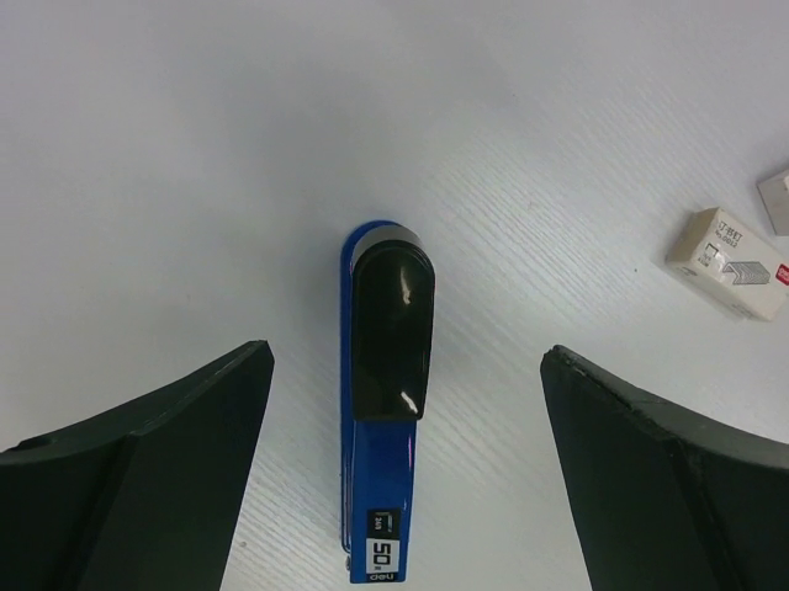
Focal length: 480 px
Is the small white box @ [719, 255] left or right of the robot hand?
1. right
2. left
-> 1
